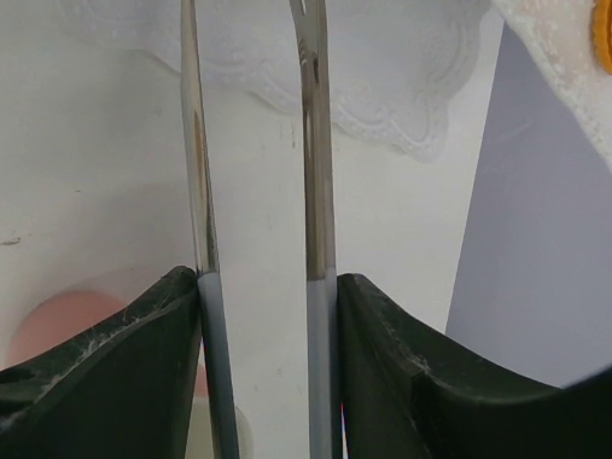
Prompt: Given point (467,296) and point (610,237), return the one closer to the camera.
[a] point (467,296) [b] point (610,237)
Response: [b] point (610,237)

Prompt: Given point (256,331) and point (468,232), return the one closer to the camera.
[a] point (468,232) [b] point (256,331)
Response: [b] point (256,331)

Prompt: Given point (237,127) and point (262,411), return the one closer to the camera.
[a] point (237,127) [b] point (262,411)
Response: [a] point (237,127)

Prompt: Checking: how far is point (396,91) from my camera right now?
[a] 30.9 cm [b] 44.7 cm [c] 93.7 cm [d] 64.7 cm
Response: [a] 30.9 cm

